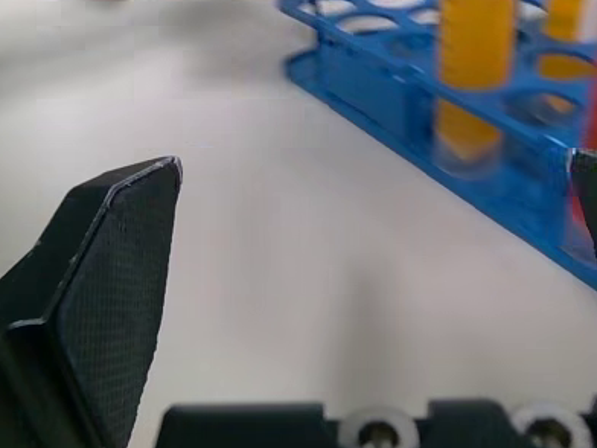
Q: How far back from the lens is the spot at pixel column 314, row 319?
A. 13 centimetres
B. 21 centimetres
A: B
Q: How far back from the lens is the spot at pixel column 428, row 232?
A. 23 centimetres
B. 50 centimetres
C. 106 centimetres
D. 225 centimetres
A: A
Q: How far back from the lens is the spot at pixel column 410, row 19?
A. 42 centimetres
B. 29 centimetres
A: B
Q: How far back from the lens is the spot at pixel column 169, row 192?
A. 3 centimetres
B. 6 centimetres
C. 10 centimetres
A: C
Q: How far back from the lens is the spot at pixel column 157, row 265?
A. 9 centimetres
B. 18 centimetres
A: A
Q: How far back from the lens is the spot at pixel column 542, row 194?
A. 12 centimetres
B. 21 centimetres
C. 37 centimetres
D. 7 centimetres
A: B
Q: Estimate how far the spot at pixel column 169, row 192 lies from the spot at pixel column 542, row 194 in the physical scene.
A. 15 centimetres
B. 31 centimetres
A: A
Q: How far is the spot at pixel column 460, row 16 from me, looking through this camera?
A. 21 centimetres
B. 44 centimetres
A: A
